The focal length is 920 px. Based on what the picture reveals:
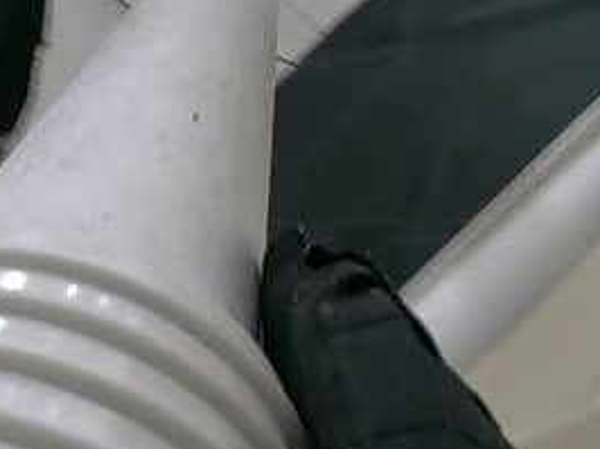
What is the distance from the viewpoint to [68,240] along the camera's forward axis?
0.069 metres

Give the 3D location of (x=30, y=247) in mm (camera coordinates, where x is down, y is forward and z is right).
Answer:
(2, 67, -20)

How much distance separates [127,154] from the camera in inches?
3.68

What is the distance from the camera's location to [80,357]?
2.43 inches

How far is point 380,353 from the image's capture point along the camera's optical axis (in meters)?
0.073

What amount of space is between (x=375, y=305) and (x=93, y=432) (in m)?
0.028

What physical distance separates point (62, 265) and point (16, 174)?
0.027 m

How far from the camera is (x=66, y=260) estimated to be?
0.217 ft

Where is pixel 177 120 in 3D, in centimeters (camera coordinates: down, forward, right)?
(-1.2, 10.4, -1.4)

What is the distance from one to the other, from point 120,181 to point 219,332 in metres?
0.026

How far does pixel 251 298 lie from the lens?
3.48 inches

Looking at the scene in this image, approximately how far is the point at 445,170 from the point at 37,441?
1.526 ft

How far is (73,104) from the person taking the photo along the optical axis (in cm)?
10.8

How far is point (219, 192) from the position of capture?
3.80 inches

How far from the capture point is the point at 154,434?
2.44 inches

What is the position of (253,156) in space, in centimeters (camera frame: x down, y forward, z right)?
(-0.8, 11.3, -0.6)
